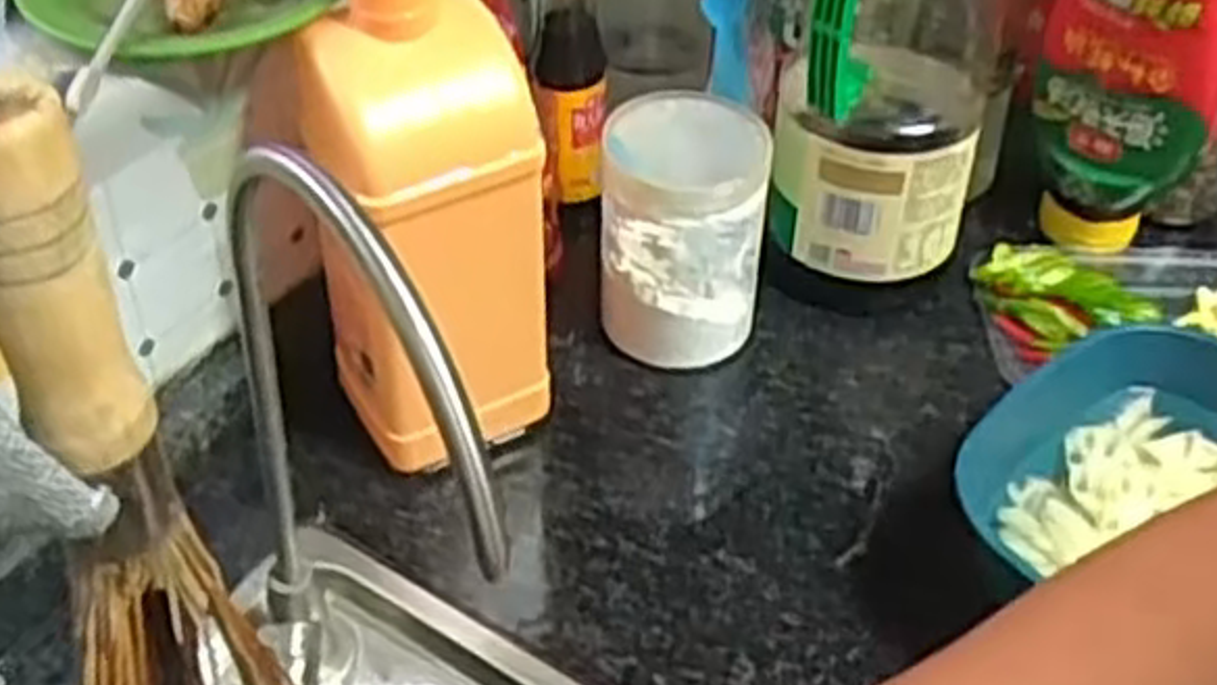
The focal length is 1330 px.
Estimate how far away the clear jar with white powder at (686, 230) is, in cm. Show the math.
Opposite edges: (687, 91), (684, 371)
Actual size: about 14.6 cm
Size in the image = sqrt((687 - 684)^2 + (371 - 91)^2) = 280 px
Distance = focal length * actual size / size in the image = 1330 * 14.6 / 280 = 69.3 cm
